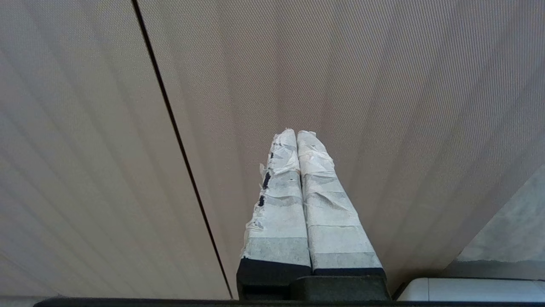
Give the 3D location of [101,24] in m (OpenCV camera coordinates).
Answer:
(-0.129, -0.100, 0.204)

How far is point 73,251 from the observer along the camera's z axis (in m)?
0.47

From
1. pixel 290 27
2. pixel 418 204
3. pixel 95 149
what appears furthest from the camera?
pixel 418 204

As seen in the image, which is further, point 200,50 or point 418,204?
point 418,204

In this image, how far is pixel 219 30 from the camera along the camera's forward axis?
20.9cm

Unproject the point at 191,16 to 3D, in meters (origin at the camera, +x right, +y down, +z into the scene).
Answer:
(-0.060, -0.104, 0.202)

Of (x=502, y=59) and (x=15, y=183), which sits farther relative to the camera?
(x=15, y=183)

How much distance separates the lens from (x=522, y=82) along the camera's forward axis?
23.8 cm

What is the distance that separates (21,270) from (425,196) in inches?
28.62

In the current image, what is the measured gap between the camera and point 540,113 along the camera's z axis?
25.8 centimetres

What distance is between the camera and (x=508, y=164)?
0.994 feet

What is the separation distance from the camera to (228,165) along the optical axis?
30.6 cm

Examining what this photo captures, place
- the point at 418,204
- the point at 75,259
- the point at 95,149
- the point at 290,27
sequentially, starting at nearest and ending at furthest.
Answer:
the point at 290,27
the point at 95,149
the point at 418,204
the point at 75,259

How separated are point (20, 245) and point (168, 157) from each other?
1.223 feet

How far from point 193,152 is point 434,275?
513 mm

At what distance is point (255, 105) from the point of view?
0.26m

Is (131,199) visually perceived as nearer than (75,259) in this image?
Yes

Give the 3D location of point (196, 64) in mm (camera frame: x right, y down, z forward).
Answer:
(-63, -77, 227)

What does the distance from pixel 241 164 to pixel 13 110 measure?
8.77 inches

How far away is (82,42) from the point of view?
0.699 feet

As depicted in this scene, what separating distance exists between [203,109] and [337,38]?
0.435ft

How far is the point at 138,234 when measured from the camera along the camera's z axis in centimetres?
41.7

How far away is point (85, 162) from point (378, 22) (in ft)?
1.06
